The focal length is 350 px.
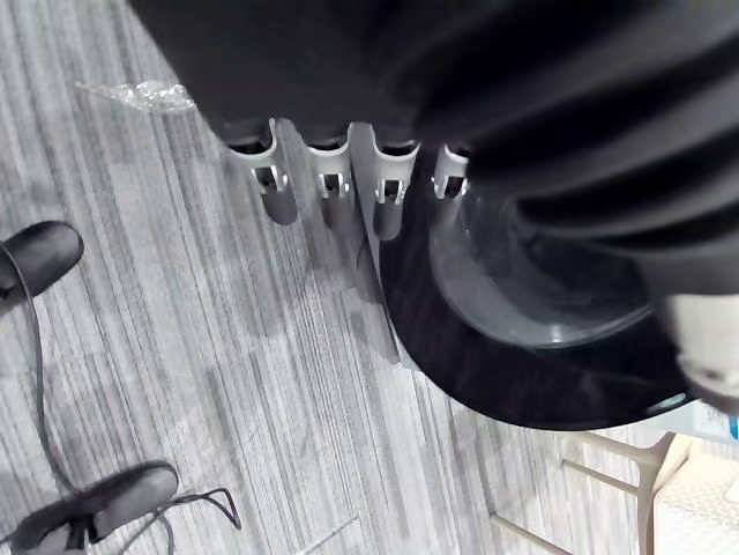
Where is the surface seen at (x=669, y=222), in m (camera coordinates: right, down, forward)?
(0.045, -0.010, 0.054)

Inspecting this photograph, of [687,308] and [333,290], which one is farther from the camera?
[333,290]

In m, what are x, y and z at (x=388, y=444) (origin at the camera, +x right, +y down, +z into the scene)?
(0.023, 0.361, 0.798)

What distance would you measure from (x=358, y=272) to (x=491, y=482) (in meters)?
0.766

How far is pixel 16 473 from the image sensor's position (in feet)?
1.480

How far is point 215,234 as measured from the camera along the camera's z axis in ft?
1.907

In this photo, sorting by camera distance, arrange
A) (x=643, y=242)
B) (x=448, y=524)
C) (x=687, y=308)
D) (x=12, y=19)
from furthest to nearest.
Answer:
1. (x=448, y=524)
2. (x=12, y=19)
3. (x=687, y=308)
4. (x=643, y=242)

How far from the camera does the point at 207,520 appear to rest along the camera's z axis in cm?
58.7

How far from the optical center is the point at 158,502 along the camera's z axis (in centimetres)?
54.0

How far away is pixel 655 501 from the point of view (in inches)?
25.29

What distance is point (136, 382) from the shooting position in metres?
0.529

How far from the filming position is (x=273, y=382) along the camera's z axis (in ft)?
2.107

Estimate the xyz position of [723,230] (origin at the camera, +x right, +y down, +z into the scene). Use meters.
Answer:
(0.061, -0.010, 0.061)

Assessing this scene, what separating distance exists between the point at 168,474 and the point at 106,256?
0.348 metres

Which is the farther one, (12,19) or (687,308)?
(12,19)

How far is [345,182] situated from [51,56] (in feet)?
1.946

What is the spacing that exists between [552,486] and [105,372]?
1.366 metres

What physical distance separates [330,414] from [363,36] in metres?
0.735

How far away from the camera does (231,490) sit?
60.8 cm

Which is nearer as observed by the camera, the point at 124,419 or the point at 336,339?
the point at 124,419

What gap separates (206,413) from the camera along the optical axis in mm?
583

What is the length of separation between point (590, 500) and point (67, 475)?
1.688 metres

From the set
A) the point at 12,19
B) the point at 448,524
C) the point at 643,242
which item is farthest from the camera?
the point at 448,524
